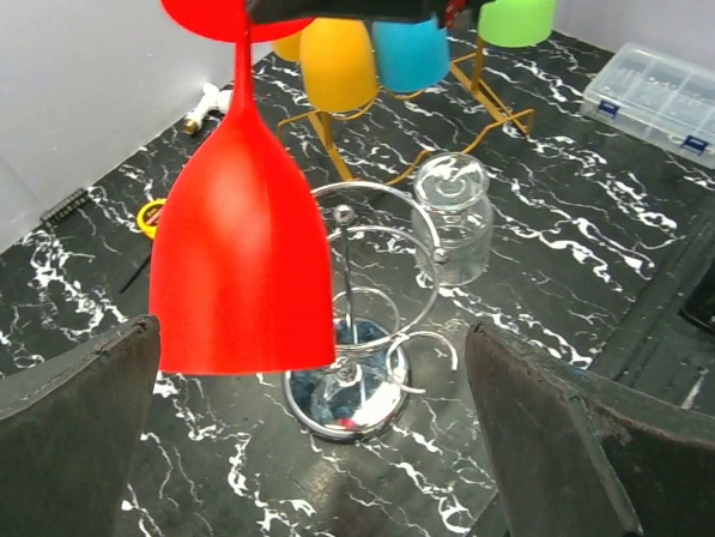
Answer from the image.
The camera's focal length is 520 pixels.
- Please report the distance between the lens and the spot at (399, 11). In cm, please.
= 22
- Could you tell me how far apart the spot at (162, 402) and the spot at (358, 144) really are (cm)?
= 46
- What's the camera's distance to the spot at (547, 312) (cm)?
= 63
